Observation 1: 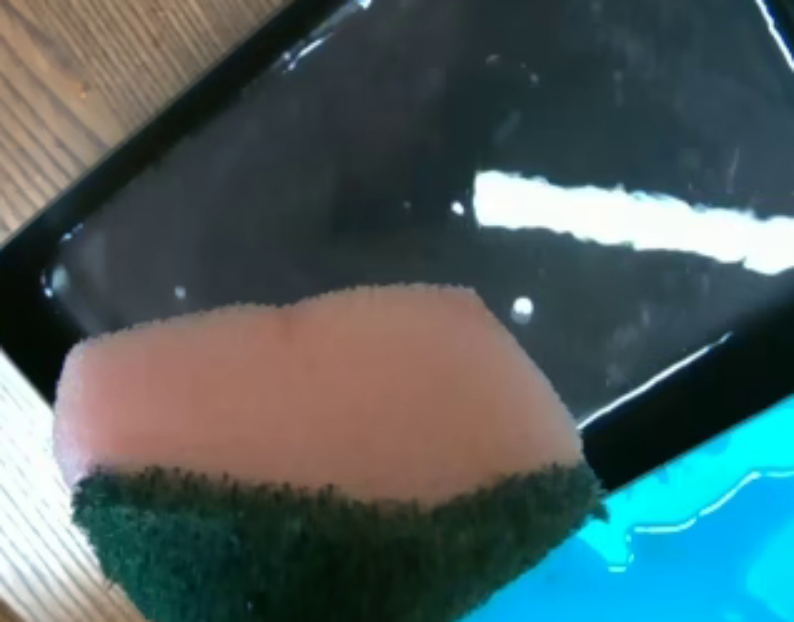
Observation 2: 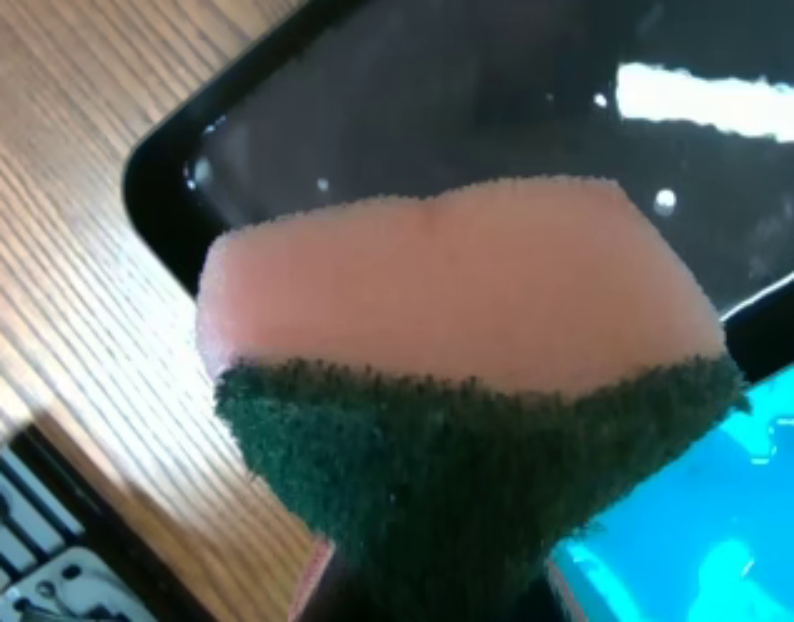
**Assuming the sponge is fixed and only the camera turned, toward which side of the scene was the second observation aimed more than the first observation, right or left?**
left

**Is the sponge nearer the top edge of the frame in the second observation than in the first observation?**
yes

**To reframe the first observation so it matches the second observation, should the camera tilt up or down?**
down

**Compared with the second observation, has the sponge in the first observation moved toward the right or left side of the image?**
left

